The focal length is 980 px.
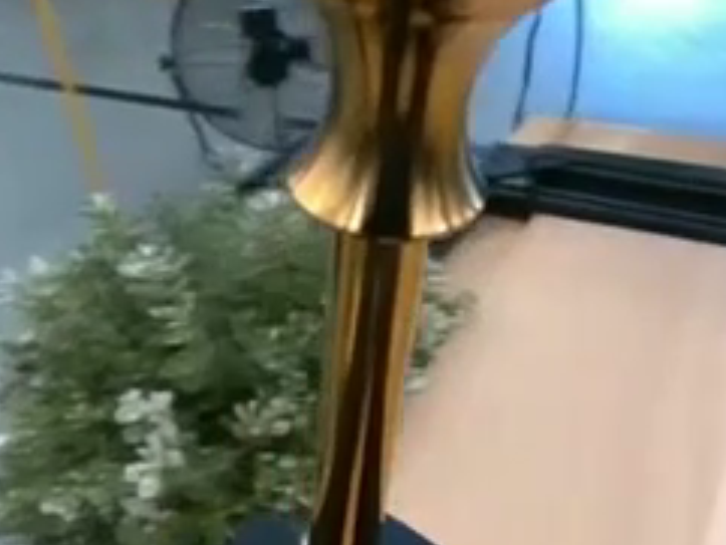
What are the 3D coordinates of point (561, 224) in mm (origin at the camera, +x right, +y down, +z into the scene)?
(85, -20, 451)

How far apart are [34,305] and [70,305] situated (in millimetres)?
19

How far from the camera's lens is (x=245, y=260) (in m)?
0.329

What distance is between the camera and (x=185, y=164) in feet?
9.239

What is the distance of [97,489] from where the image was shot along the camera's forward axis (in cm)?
30.6

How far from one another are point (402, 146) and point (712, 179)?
0.727 metres

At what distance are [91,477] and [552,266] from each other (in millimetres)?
213

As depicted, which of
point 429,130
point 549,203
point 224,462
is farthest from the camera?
point 549,203

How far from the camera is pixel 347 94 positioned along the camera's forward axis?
7.2 centimetres

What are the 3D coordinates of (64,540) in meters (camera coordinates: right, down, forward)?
(-0.100, 0.089, 0.310)

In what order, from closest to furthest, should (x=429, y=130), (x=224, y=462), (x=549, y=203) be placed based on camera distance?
(x=429, y=130), (x=224, y=462), (x=549, y=203)

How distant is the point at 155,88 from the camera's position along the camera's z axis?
10.665 feet

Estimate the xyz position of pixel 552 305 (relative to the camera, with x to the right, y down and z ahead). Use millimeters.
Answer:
(73, 14, 399)

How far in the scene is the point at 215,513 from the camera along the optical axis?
308 mm

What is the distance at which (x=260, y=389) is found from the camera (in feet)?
1.037

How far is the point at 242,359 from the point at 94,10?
3.962 meters

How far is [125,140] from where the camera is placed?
9.748ft

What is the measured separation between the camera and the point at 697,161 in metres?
0.818

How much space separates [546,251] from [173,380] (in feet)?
0.633

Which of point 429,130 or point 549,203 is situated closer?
point 429,130

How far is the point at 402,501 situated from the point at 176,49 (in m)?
2.533

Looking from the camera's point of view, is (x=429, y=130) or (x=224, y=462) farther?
(x=224, y=462)
